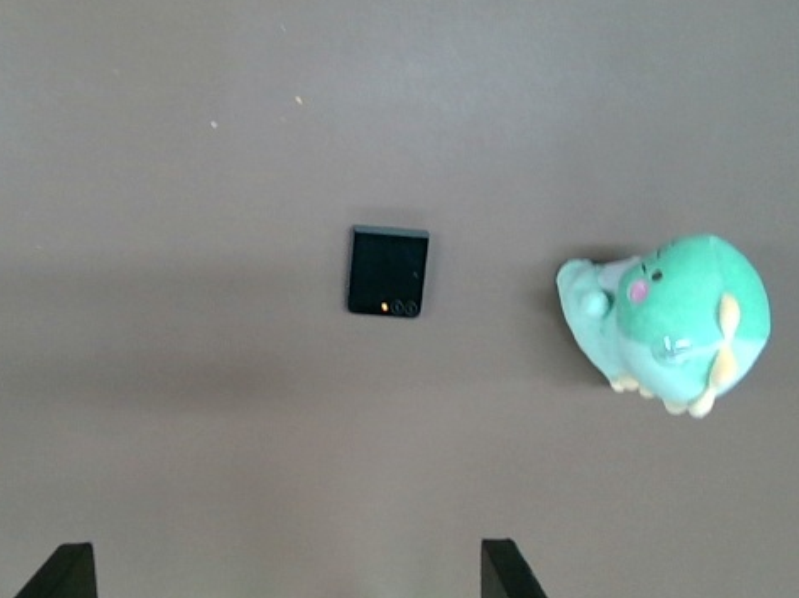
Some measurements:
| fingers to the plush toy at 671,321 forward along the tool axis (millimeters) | 300 |
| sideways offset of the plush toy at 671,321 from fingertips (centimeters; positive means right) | 26 |
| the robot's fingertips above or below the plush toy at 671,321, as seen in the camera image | below |
